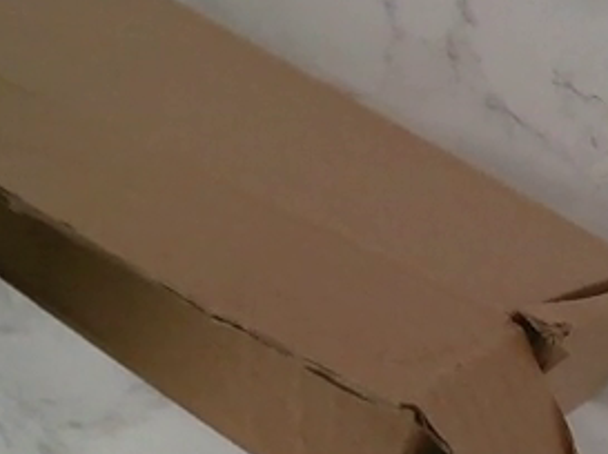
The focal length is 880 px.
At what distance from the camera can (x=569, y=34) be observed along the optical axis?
36.2cm

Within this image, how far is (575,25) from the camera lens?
1.192 feet

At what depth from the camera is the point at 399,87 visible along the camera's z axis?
0.37 m

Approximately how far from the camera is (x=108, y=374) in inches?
13.87

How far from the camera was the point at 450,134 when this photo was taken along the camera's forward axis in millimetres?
357

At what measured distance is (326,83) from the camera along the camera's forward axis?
1.234ft
